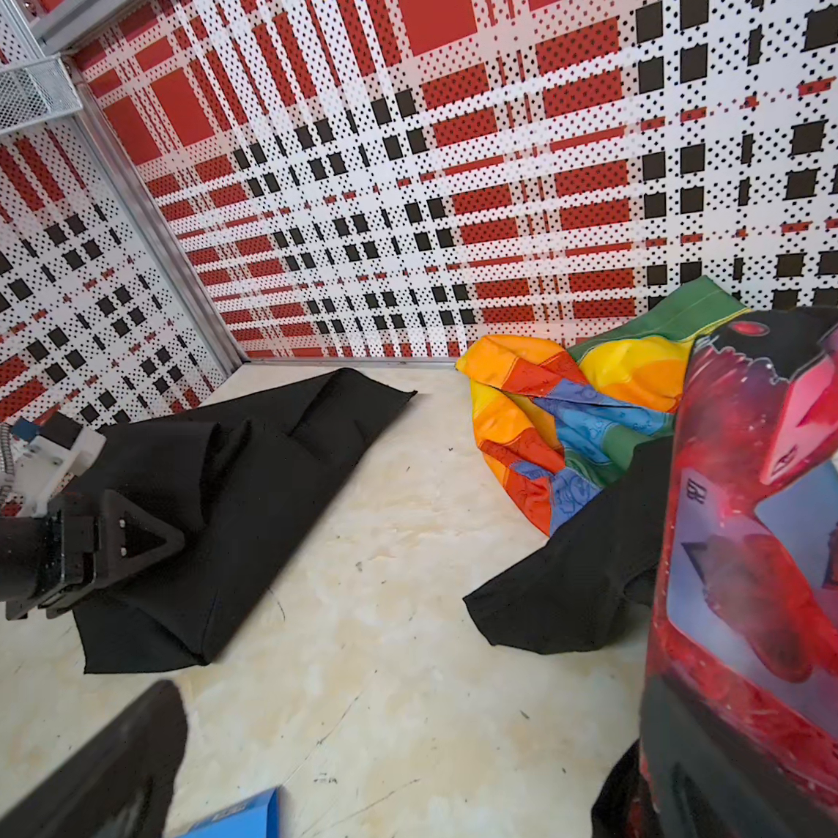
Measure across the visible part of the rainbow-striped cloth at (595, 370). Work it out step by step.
Actual size ~ 27.4 cm
Edge pixels: (486, 460), (708, 278)
Size in the image = sqrt((708 - 486)**2 + (460 - 278)**2) = 287 px
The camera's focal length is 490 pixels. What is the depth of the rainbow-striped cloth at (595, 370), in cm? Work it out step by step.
Distance = focal length * actual size / size in the image = 490 * 27.4 / 287 = 46.8 cm
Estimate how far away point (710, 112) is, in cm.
39.8
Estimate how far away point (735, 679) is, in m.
0.138
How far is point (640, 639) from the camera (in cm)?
31.1
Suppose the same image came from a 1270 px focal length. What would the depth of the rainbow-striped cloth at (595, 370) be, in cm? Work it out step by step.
Distance = focal length * actual size / size in the image = 1270 * 27.4 / 287 = 121.2 cm
